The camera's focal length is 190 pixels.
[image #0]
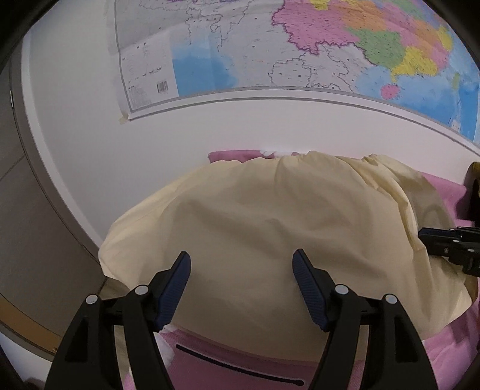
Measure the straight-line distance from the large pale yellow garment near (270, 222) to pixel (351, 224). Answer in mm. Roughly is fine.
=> roughly 69 millimeters
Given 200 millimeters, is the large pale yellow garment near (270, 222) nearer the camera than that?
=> yes
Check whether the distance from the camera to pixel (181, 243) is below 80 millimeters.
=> no
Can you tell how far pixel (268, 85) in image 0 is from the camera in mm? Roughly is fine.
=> roughly 238 millimeters
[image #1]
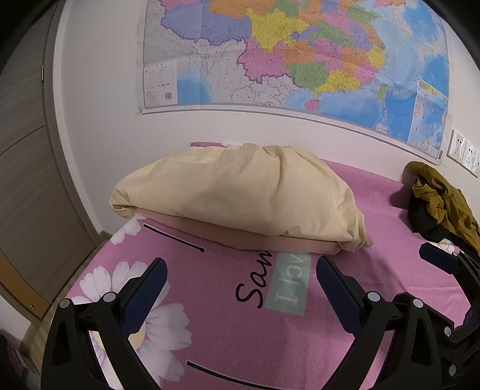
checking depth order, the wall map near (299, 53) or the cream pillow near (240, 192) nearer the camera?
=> the cream pillow
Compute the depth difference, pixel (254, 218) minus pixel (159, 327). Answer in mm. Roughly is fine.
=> roughly 72 millimeters
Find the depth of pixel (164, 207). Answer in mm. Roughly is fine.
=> roughly 261 millimeters
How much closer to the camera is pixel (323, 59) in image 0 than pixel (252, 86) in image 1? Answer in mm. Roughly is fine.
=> 191 millimeters
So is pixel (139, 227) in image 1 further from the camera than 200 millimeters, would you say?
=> yes
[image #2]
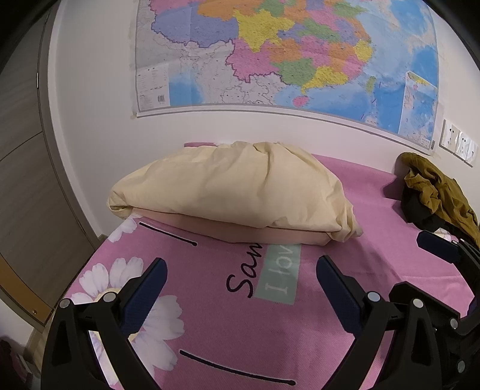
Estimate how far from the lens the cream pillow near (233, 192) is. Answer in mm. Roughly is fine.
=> roughly 248 millimeters
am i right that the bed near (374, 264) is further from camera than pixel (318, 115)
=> no
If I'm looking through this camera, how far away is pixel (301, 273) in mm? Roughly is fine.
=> roughly 217 millimeters
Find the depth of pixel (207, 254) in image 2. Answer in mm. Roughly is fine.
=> roughly 242 millimeters
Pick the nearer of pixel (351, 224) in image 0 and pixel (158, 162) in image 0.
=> pixel (351, 224) in image 0
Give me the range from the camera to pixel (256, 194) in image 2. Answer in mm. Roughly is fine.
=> roughly 244 millimeters
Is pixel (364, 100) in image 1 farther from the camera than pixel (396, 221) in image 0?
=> yes
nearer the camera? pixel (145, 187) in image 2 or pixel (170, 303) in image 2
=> pixel (170, 303) in image 2
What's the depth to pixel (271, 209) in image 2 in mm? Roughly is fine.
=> roughly 229 millimeters
